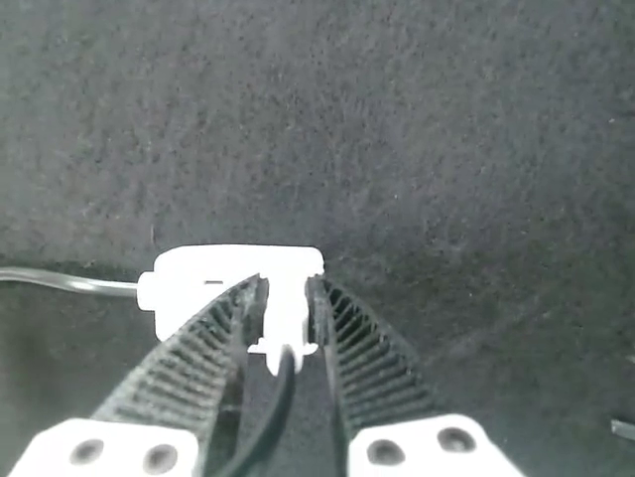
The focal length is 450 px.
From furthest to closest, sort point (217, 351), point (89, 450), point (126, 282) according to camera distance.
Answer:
point (126, 282) → point (217, 351) → point (89, 450)

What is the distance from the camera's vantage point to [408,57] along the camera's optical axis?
120 millimetres

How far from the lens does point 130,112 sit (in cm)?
13.3

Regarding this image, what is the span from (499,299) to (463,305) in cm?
1.0

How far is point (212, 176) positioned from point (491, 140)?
80 millimetres

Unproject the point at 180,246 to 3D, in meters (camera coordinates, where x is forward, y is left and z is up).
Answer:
(0.141, 0.041, -0.005)

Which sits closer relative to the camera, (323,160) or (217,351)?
(217,351)

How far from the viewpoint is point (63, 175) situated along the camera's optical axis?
141mm

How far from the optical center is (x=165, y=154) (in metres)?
0.14

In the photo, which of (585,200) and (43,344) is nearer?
(585,200)

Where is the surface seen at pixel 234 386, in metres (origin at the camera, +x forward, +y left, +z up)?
(0.093, 0.016, -0.032)

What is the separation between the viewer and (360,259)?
135 mm

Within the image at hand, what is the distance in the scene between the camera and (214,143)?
13.2 cm

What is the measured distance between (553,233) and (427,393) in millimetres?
68

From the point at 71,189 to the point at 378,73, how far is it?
9.9 cm

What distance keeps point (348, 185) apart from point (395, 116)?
0.075 feet

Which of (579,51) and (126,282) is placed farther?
(126,282)

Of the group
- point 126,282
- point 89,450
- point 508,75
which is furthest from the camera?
point 126,282

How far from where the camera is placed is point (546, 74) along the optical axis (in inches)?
4.62

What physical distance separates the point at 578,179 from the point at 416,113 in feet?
0.15

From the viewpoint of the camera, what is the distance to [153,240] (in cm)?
14.2

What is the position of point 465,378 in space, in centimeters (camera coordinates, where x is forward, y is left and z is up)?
(13.9, -4.7, -4.5)

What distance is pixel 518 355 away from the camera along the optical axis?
0.14 meters
